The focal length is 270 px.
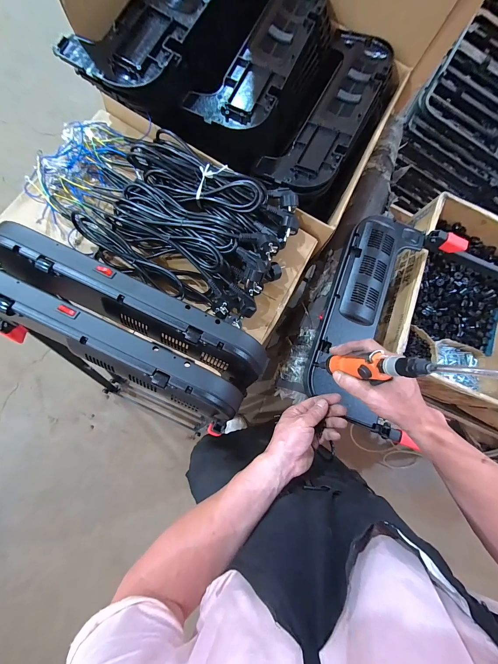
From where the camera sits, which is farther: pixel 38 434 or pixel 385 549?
pixel 38 434

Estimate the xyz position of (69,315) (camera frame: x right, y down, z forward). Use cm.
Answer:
(-25.0, -2.3, 37.1)

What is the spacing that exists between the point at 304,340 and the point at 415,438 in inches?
11.64

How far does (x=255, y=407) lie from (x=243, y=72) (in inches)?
48.55

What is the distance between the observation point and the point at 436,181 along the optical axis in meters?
1.448

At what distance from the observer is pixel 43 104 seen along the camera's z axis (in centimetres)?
142.2

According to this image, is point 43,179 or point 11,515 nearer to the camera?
point 43,179

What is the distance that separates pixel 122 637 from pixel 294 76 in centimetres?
93.0

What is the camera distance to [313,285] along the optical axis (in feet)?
2.166

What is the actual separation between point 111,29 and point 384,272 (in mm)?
694

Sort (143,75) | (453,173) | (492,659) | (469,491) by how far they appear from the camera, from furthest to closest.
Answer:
(453,173) > (143,75) > (469,491) > (492,659)

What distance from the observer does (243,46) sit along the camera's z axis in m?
0.574

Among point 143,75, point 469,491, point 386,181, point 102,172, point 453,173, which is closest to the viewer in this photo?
point 469,491

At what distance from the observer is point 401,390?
0.366 metres

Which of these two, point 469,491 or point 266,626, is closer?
point 266,626

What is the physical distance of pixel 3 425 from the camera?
47.44 inches

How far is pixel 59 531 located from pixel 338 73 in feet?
6.647

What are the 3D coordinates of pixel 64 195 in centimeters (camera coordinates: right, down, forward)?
(-37.0, -27.2, 53.2)

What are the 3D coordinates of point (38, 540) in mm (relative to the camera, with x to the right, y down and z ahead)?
(-987, 977, 1247)

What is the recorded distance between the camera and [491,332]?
79.5 cm

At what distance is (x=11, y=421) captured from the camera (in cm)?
120.9

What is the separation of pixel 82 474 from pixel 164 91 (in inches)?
58.83

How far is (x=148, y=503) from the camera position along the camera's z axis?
1271mm
